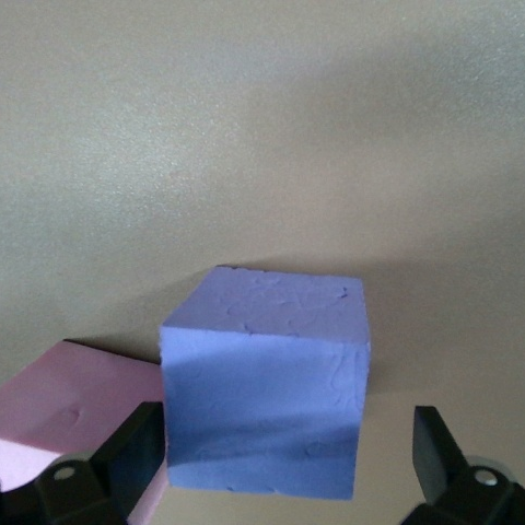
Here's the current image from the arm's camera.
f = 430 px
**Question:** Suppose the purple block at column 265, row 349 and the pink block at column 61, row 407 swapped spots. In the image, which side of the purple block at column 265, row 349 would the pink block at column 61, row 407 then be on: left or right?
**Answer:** right

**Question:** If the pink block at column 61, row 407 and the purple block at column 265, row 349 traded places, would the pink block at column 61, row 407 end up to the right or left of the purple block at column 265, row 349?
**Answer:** right

